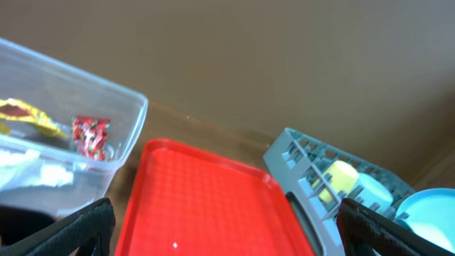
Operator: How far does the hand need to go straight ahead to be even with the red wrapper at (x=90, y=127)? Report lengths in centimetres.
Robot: Looks like 25.3 centimetres.
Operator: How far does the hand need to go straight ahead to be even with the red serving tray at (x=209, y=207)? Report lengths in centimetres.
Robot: Looks like 20.6 centimetres.
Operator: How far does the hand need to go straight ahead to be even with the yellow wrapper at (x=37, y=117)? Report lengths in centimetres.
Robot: Looks like 20.6 centimetres.
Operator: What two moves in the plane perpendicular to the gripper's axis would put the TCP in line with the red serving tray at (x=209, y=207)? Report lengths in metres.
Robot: It's 0.029 metres to the left and 0.204 metres down.
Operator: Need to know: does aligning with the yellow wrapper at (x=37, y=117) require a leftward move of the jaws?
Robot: Yes.
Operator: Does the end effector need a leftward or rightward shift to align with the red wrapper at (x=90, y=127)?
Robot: My answer: left.
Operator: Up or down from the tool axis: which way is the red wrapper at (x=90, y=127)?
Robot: To aim directly at the red wrapper at (x=90, y=127), the end effector must shift, in its own frame, down.
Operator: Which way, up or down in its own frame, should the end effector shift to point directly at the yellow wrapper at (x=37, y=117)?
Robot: For pointing at the yellow wrapper at (x=37, y=117), the required vertical shift in the end effector's frame is down.
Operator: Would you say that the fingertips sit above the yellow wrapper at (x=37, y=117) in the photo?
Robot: No.
